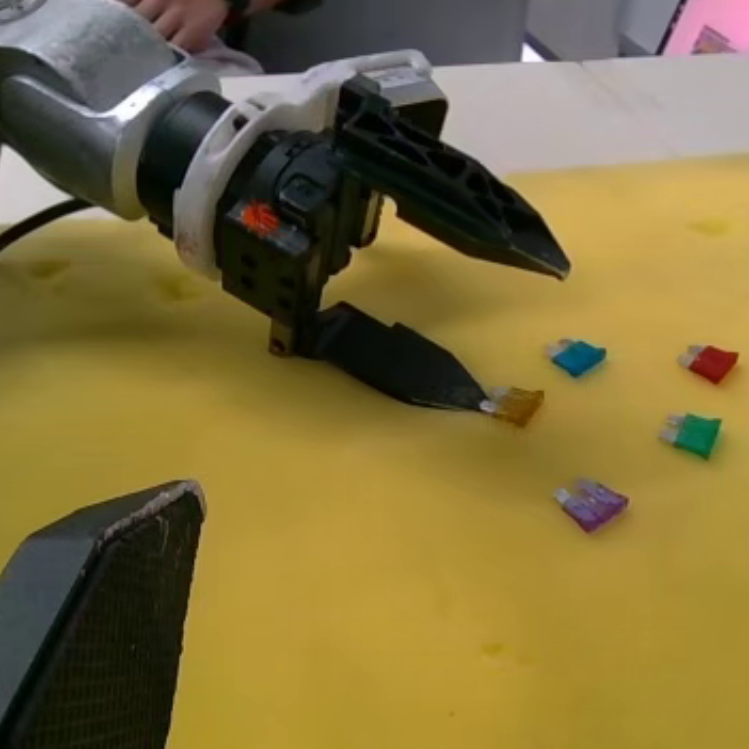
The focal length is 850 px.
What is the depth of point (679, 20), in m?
1.241
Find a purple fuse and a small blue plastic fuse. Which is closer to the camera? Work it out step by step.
Purple fuse: at (590, 502), depth ~ 27.1 cm
Small blue plastic fuse: at (575, 357), depth ~ 32.8 cm
Comparison: 27.1 < 32.8
Answer: purple fuse
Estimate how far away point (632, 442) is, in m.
0.296
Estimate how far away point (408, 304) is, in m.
0.351
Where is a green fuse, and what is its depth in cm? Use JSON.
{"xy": [690, 432], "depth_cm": 29.8}
